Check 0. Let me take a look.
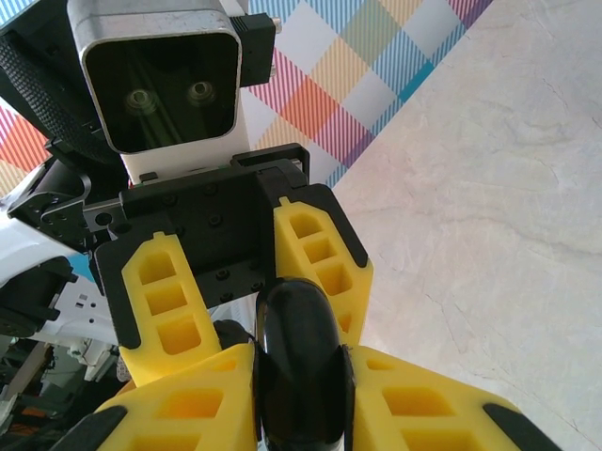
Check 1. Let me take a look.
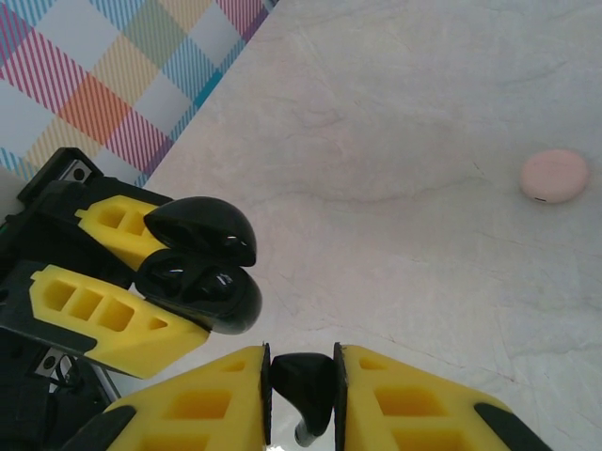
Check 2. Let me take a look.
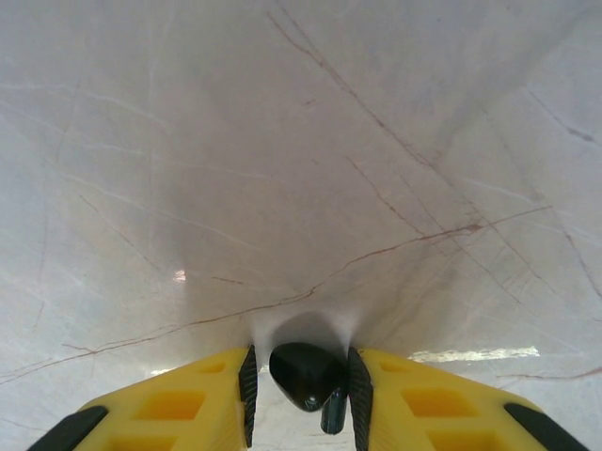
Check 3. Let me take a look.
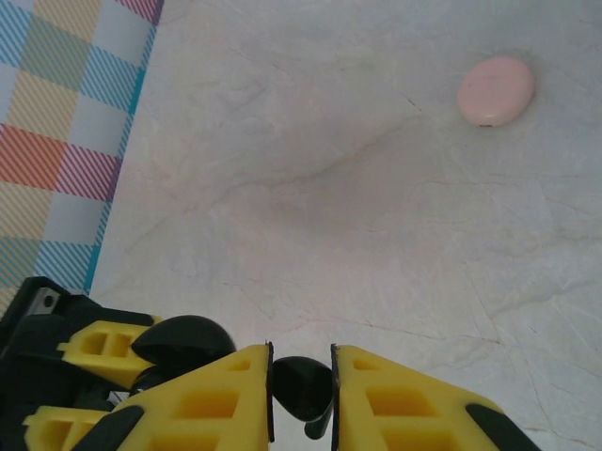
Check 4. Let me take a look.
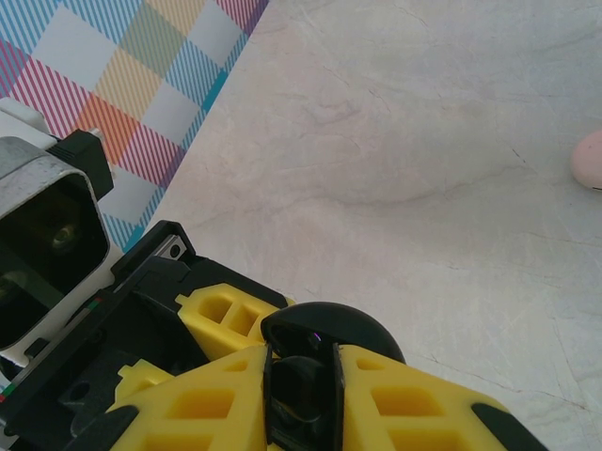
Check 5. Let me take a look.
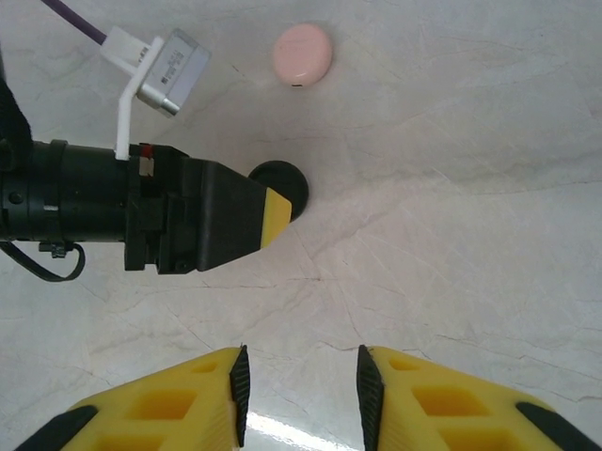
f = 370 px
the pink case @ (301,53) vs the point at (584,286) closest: point at (584,286)
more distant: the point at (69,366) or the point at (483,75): point at (69,366)
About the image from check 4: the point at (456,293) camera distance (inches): 12.3
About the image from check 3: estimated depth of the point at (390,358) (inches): 11.6
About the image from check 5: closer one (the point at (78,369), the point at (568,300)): point at (568,300)
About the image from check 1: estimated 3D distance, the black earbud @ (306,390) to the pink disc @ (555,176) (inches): 12.8
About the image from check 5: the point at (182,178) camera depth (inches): 7.4
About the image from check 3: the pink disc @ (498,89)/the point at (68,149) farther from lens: point at (68,149)
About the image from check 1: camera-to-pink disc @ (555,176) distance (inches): 12.3
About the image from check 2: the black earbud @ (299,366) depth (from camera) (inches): 3.4
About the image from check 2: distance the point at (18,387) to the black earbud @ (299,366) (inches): 3.2
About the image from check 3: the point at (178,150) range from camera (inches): 21.2
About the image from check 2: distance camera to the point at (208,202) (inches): 2.9
